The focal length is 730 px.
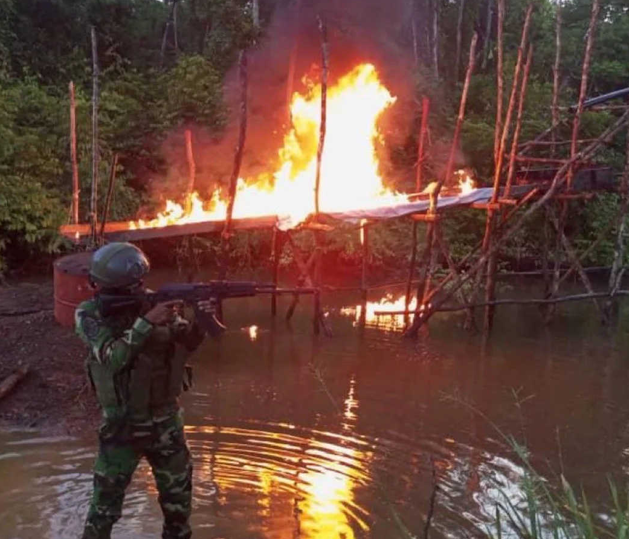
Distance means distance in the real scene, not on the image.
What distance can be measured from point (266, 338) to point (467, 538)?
6402 millimetres

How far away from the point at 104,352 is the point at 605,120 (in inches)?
706

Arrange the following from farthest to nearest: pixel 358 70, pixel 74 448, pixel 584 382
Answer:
pixel 358 70, pixel 584 382, pixel 74 448

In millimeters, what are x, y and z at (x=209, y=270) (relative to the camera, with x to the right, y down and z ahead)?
(-2494, 22, 17325)

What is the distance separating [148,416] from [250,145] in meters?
13.5

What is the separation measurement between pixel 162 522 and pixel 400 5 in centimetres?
1693

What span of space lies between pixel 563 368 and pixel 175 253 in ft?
32.8

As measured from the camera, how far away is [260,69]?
59.4 feet

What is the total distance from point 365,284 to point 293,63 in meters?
5.46

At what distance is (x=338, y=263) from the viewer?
17452mm

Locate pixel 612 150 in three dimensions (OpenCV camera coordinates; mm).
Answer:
(7970, -3176, 19394)

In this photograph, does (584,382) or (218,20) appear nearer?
(584,382)

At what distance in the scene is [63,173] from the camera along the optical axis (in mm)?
15862

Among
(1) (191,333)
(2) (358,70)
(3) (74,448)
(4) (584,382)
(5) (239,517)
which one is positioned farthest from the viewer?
(2) (358,70)

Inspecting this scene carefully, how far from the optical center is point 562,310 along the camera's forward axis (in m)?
14.1

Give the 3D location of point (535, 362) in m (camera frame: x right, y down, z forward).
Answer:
(3.05, 1.29, 10.02)

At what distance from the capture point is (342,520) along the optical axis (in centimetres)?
503

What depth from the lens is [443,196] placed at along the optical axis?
35.0 ft

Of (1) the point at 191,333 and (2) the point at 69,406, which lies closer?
(1) the point at 191,333

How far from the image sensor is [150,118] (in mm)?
18502

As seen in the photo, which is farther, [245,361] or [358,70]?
[358,70]

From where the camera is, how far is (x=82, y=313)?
399 cm

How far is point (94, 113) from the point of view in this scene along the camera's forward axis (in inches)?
412
